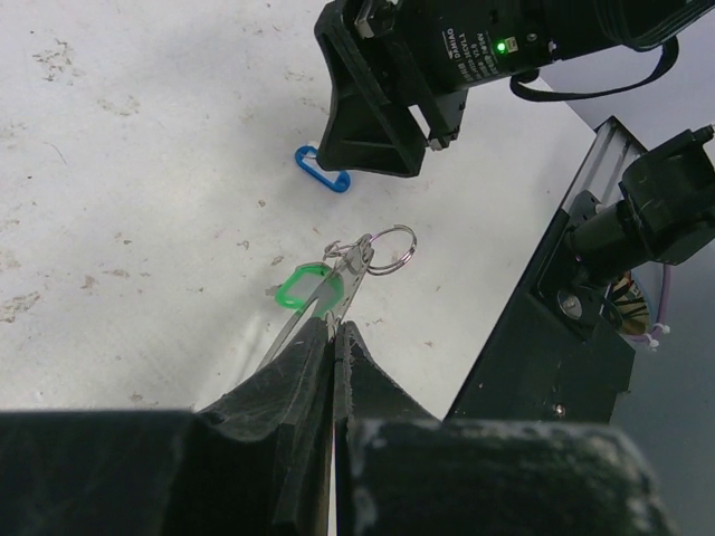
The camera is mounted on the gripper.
Question: Camera distance of the surface at (406, 86)?
Answer: 24.8 cm, roughly.

Question: The surface at (406, 61) and the surface at (406, 86): distance?
Answer: About 1.6 cm apart.

Question: Check if the surface at (698, 178) is closer to camera than the surface at (30, 143).
Answer: no

Question: Is the surface at (559, 498) set back farther from the camera than the surface at (406, 61)?
Answer: no

